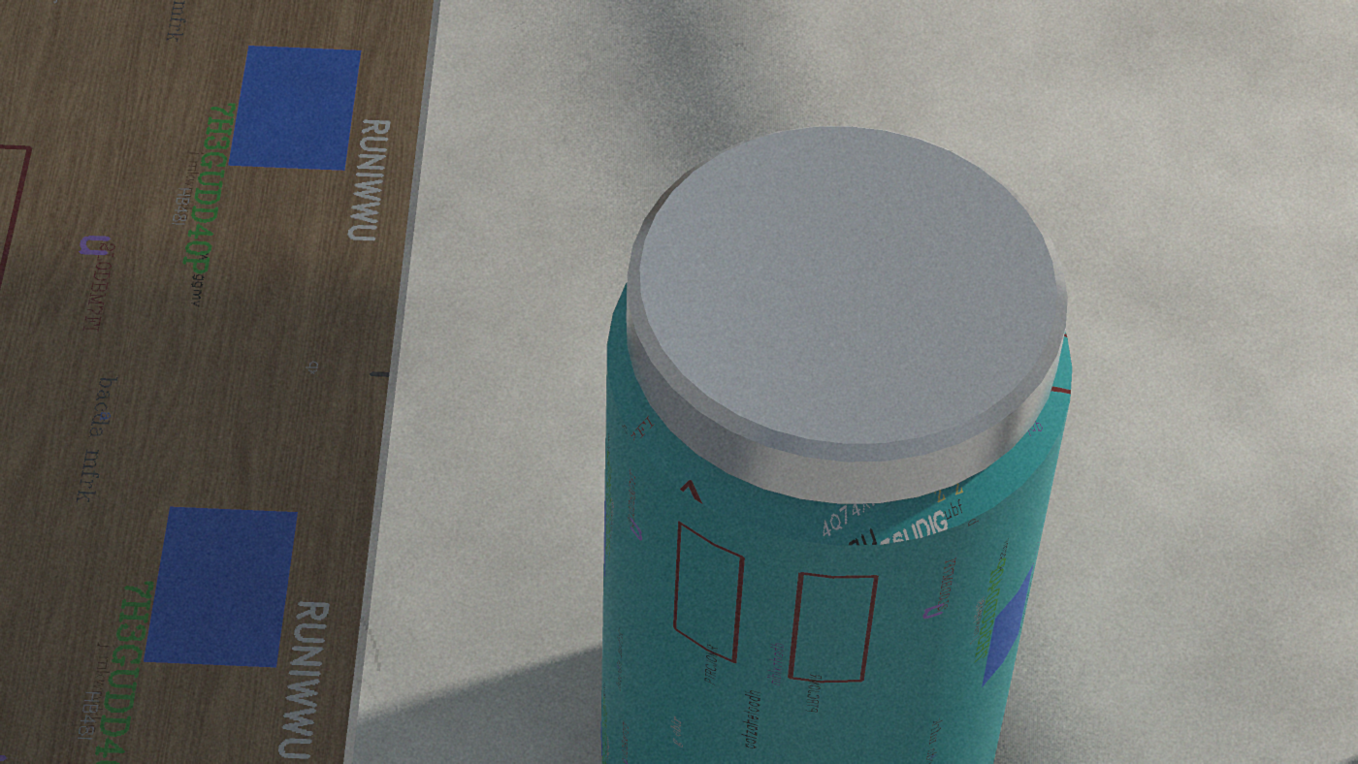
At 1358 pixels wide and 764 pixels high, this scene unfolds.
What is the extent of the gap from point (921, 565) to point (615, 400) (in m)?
0.057

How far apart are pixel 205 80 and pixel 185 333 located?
0.182 m

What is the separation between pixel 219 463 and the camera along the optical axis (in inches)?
59.23

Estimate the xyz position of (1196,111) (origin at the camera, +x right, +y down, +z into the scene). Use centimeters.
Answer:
(12.4, -6.5, 71.8)

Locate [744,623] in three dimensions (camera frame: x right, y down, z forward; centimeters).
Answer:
(1.1, 4.0, 50.0)

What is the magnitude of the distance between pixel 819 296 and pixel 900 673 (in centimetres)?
7.0

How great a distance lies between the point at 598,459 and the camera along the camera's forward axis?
2.126ft

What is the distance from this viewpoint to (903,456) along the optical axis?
466 millimetres

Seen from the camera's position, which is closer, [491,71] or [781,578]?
[781,578]

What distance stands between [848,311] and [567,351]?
0.192m

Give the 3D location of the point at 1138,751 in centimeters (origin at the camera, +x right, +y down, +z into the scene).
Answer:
(9.3, 7.5, 60.6)

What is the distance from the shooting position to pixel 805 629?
1.630 ft

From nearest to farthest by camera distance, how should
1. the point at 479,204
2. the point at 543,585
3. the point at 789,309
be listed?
the point at 789,309
the point at 543,585
the point at 479,204

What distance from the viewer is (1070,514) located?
2.108 feet

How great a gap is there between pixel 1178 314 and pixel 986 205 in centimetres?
19.2

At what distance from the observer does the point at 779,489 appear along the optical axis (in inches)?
18.65

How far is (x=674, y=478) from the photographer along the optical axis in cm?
48.4

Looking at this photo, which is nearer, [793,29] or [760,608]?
[760,608]

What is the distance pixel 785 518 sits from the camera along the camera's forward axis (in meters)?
0.478

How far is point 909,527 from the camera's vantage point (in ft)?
1.569

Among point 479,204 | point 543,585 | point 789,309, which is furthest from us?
point 479,204
